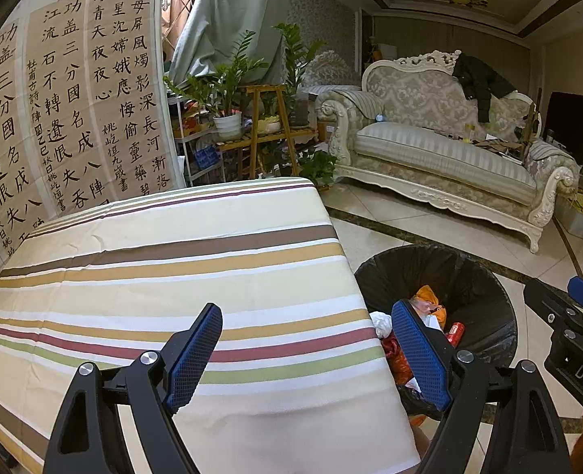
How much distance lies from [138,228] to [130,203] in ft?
0.419

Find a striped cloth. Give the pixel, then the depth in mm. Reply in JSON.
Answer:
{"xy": [173, 260], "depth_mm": 283}

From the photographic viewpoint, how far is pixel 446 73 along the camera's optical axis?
1.398 metres

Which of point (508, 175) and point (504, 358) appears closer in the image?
point (504, 358)

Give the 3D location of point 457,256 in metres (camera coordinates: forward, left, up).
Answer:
(0.353, -0.279, -0.032)

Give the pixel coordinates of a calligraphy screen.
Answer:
[60,122]

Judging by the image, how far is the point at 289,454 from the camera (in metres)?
0.118

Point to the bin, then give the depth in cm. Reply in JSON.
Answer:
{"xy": [482, 285], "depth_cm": 31.8}

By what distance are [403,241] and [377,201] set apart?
1.435 ft

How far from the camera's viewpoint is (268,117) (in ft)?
3.991

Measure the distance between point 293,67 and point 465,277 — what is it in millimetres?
1286

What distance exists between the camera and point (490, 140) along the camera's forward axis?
1.220m

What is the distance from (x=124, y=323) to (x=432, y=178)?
1.605 meters

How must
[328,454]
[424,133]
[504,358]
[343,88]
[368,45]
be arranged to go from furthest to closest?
[368,45] → [343,88] → [424,133] → [504,358] → [328,454]

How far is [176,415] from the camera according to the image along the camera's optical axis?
0.138 metres

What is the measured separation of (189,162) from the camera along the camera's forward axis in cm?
136.1

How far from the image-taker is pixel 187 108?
1418mm

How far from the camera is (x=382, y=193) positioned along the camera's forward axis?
1.680 meters

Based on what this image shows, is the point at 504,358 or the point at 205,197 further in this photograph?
the point at 205,197

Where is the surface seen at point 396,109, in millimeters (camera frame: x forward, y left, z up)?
(1734, -851, 1062)
